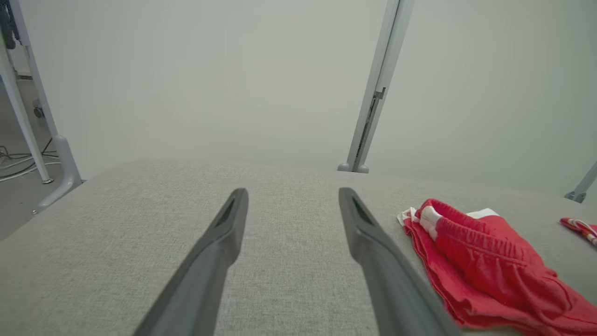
(1) How long would a straight line from the garment at (x=485, y=261) to the spot at (x=318, y=50) be (inches)? No need to be exact.
Solution: about 23 inches
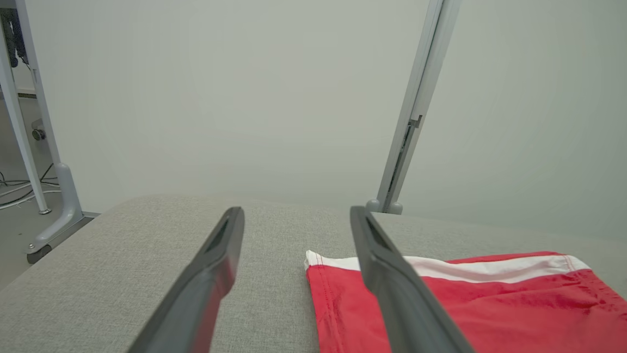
(2) How long would a straight line from the spot at (x=483, y=120) to the garment at (x=478, y=315) be (inches)? No need to be exact.
Solution: about 24 inches
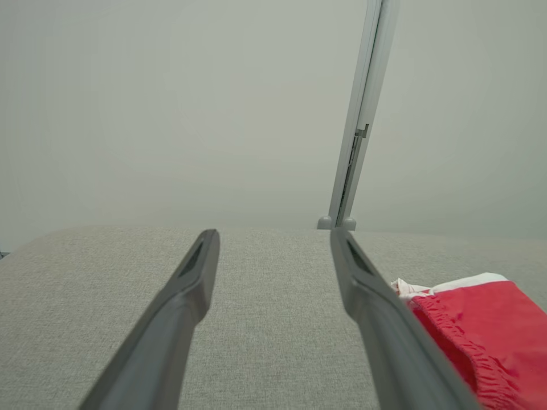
(3) How long would a straight line from the red garment at (x=497, y=336) to the spot at (x=105, y=296) be (inches)? No need to be exact.
Solution: about 14 inches
